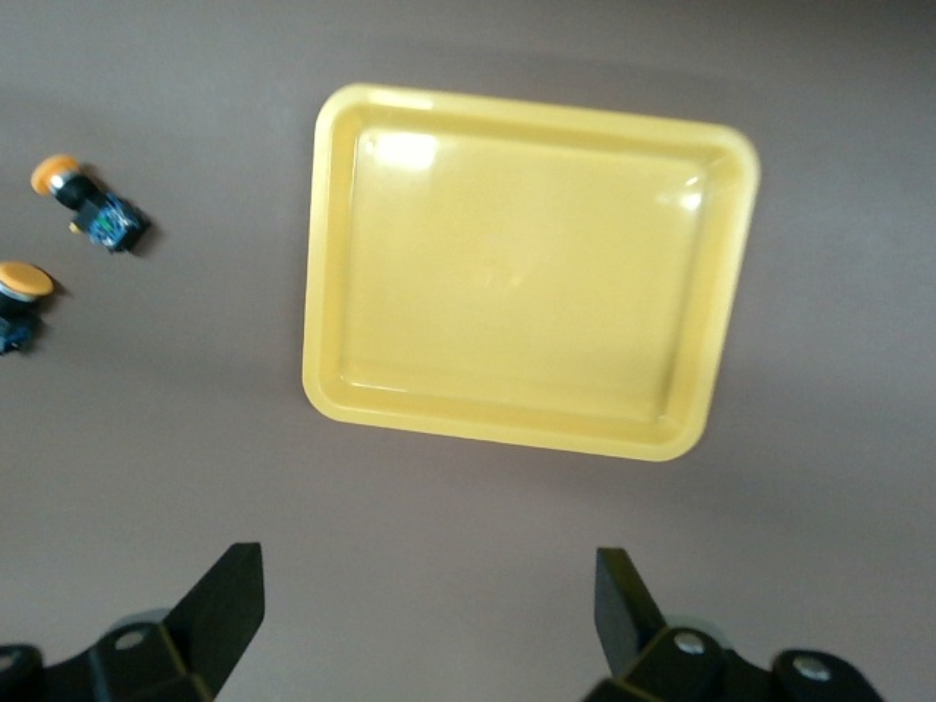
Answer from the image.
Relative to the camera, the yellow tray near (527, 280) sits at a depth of 47.0cm.
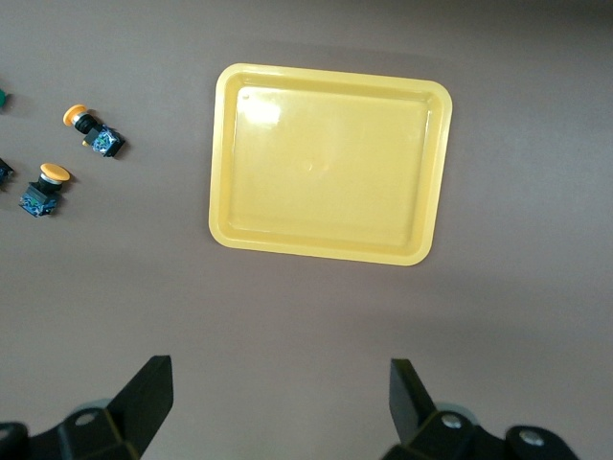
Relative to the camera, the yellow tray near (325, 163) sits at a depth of 56.2cm.
